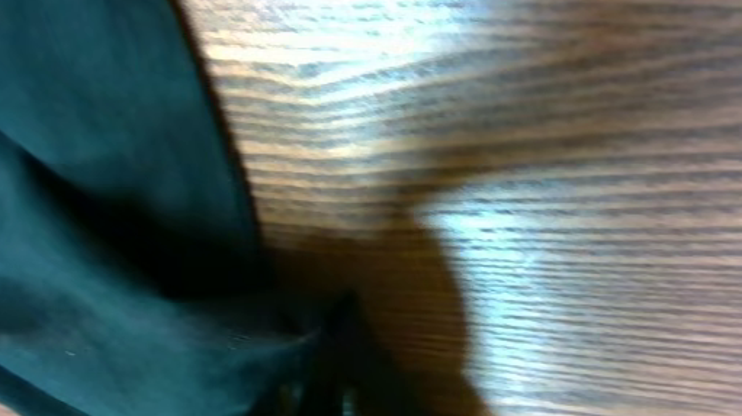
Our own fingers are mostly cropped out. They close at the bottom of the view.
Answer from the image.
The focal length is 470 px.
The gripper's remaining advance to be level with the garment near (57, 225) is 2.3 inches.
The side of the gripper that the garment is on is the left.
